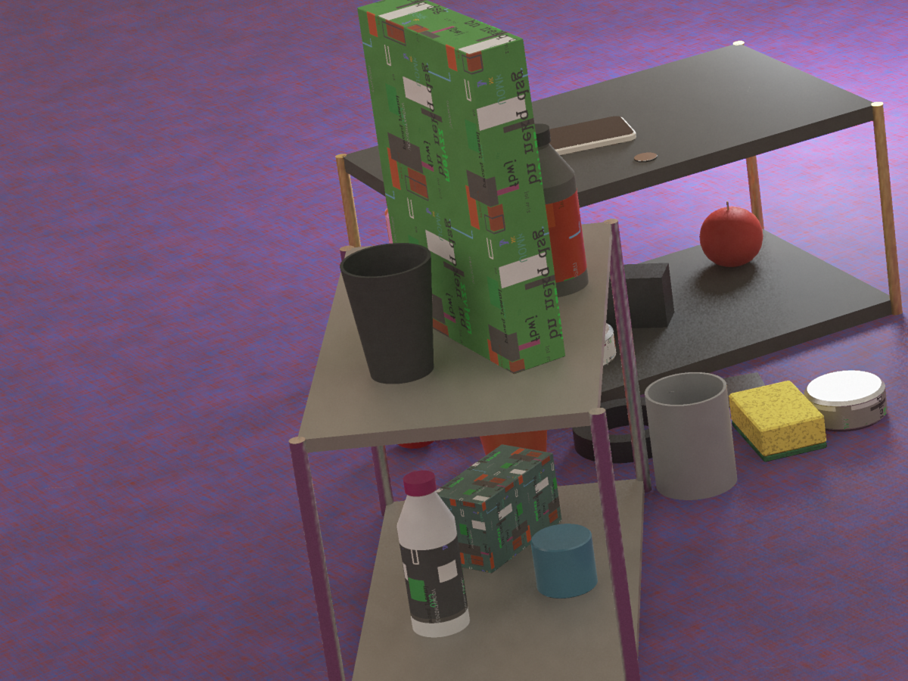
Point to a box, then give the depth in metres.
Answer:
(465,175), 3.111 metres

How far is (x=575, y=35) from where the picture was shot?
5.023 metres

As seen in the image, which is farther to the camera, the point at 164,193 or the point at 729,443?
the point at 164,193

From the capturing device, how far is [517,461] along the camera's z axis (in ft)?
11.400

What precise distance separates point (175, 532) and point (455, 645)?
1.517 feet

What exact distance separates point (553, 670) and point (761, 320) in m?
0.801

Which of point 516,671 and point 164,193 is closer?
point 516,671

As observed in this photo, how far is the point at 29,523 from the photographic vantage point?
12.181 feet

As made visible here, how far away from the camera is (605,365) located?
12.607 ft

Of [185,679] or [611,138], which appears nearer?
[185,679]

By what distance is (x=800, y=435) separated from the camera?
360.4cm

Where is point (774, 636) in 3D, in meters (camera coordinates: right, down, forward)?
(0.297, 0.274, 3.251)

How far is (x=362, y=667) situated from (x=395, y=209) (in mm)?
428

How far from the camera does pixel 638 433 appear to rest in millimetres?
3551

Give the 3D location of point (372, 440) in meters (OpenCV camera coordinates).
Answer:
(-0.071, 0.087, 3.073)

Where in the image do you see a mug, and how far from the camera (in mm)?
(691,436), 3518 mm

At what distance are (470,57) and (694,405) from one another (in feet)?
1.993

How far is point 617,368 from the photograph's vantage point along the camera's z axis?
3839 millimetres

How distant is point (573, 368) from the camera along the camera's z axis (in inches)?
123.67
